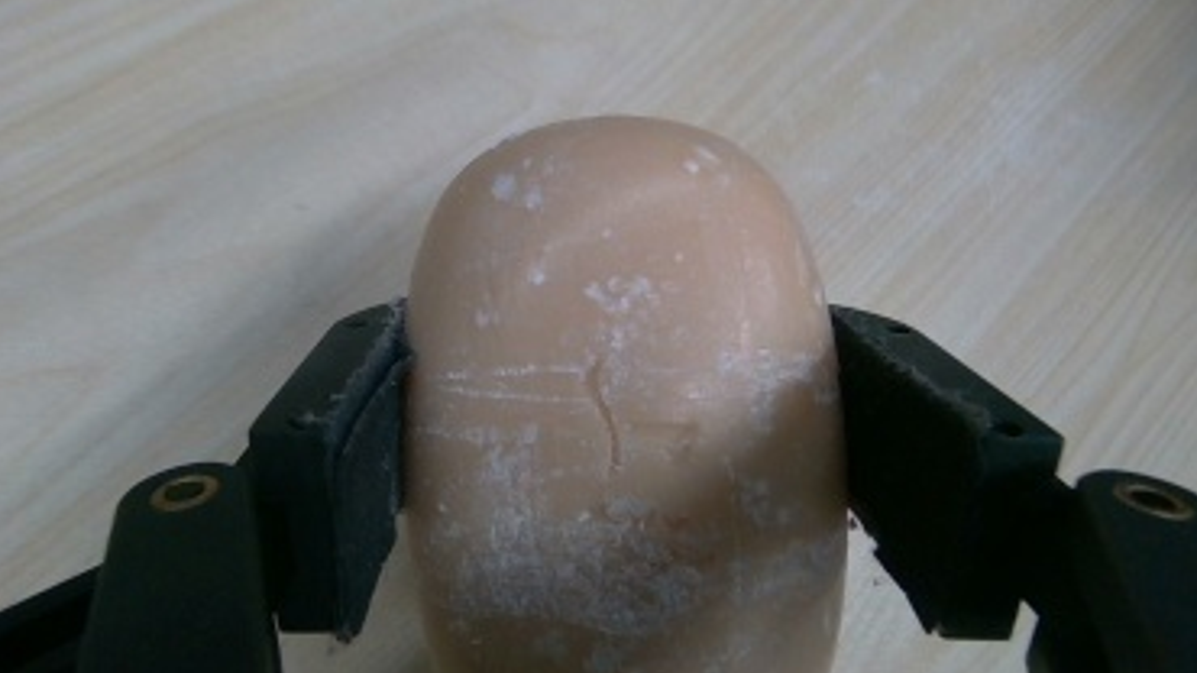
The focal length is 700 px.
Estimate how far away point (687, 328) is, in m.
0.081
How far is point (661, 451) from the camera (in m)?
0.079
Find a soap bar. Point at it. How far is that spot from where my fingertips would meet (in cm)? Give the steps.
Where the fingertips would meet: at (620, 351), depth ≈ 11.2 cm
Soap bar: at (625, 480), depth ≈ 7.8 cm
Ahead = object depth − fingertip depth = 7.8 − 11.2 = -3.4 cm
Right of the fingertips ≈ -0.3 cm
Down from the fingertips ≈ 1.2 cm
Straight-line distance = √(ahead² + right² + down²) = √((-3.4)² + (-0.3)² + 1.2²) = 3.6 cm
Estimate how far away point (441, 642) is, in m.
0.083
